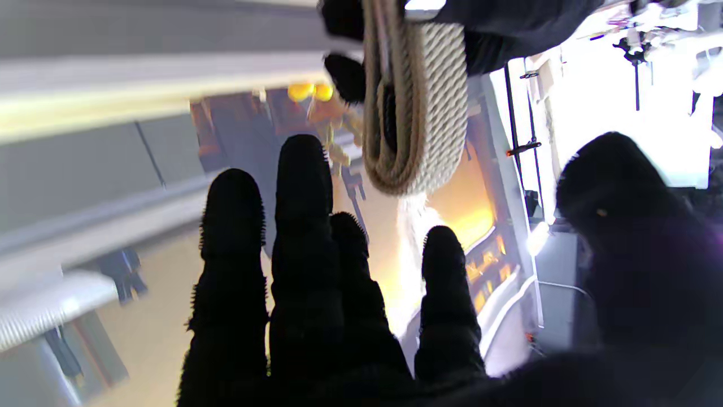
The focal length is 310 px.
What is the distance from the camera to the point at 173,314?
0.362 m

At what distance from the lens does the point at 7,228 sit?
27.9 centimetres

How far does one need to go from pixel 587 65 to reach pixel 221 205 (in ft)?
13.693

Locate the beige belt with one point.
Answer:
[418, 113]

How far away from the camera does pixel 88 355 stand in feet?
1.012

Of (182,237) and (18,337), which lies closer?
(18,337)

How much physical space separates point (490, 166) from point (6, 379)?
44.12 inches

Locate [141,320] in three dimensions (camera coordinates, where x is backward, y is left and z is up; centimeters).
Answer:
(-34.1, 24.5, -13.1)

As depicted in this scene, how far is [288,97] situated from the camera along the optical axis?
0.503 meters

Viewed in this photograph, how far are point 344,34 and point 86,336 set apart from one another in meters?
0.381

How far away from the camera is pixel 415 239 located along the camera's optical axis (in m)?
0.711

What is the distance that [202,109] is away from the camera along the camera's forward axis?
1.343 feet

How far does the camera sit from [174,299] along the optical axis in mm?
365

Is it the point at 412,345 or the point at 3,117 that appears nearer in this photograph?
the point at 3,117

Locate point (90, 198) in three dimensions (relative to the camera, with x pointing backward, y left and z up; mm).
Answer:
(-322, 286, 6)

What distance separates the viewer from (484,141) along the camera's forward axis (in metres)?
1.036

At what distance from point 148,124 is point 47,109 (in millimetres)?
88

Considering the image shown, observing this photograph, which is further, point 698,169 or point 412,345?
point 698,169
